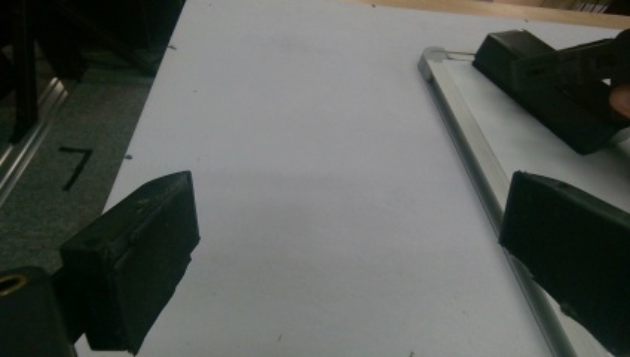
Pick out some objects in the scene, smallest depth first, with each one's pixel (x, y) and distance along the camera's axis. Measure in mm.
- whiteboard: [339, 213], 181 mm
- whiteboard: [494, 137], 230 mm

